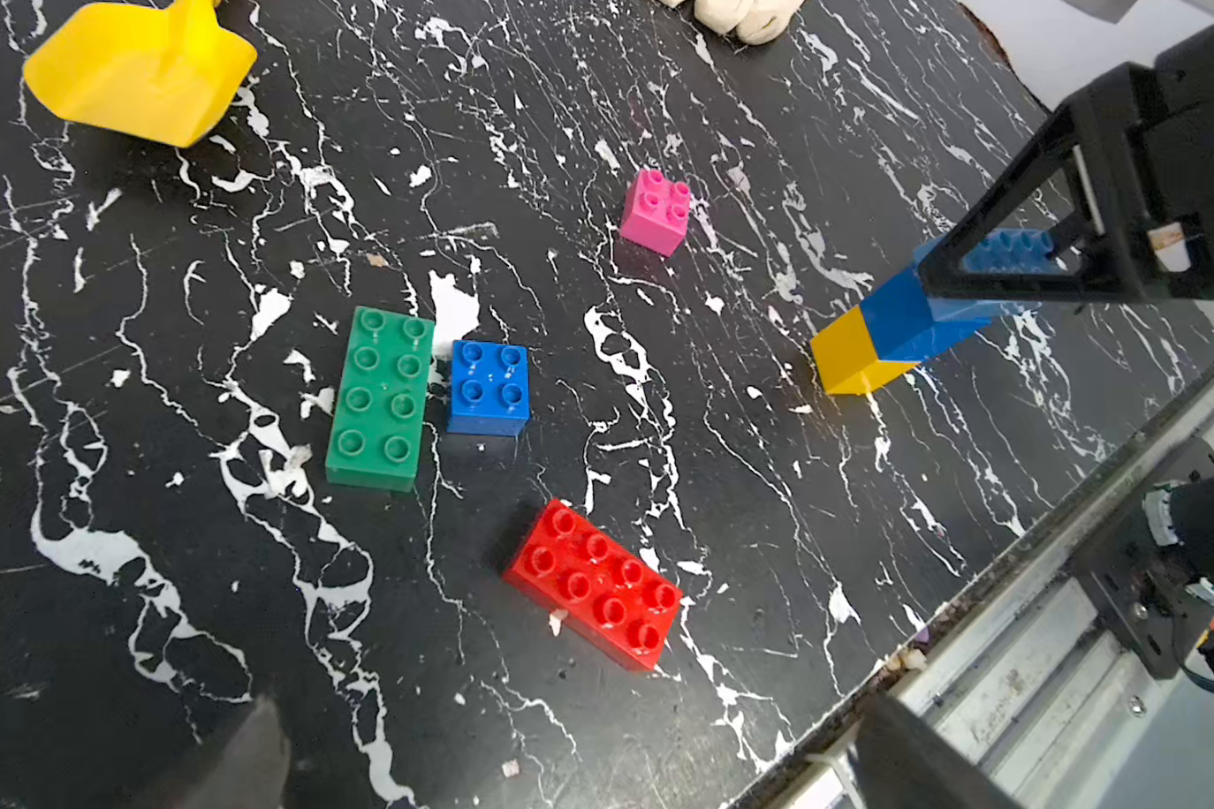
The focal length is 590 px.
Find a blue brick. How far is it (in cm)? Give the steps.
Position in the image: (489, 366)
Opposite edges: (487, 434), (493, 344)
Size in the image = sqrt((493 - 487)**2 + (434 - 344)**2) = 90 px
True size ~ 3.5 cm
Depth = focal length * true size / size in the image = 590 * 3.5 / 90 = 22.9 cm
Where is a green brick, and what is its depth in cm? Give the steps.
Position in the image: (390, 348)
Opposite edges: (367, 486), (398, 315)
Size in the image = sqrt((398 - 367)**2 + (486 - 315)**2) = 174 px
True size ~ 6.5 cm
Depth = focal length * true size / size in the image = 590 * 6.5 / 174 = 22.0 cm
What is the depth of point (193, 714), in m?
0.183
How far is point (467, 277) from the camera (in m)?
0.278
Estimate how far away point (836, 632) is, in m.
0.272
